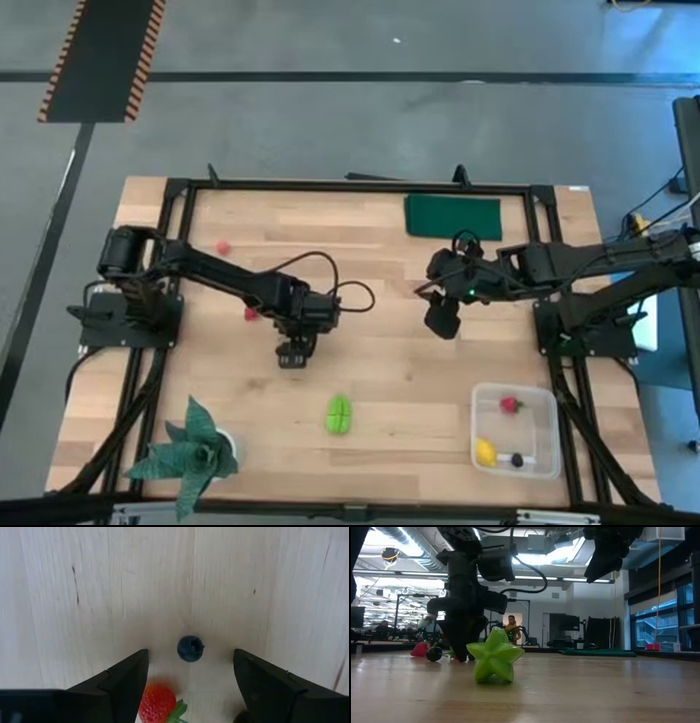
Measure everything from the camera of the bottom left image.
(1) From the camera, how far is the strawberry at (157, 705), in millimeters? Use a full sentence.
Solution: The estimated depth of the strawberry at (157, 705) from the camera is 101 millimeters.
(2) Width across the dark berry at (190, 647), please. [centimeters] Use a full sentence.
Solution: For the dark berry at (190, 647), the width is 1.5 centimeters.
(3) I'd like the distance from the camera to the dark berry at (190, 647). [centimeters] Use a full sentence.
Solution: Along the camera's viewing axis, the dark berry at (190, 647) is 10.0 centimeters out.
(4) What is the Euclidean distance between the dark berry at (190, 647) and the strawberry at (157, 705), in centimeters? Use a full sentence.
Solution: The dark berry at (190, 647) and the strawberry at (157, 705) sit about 3.8 centimeters from each other.
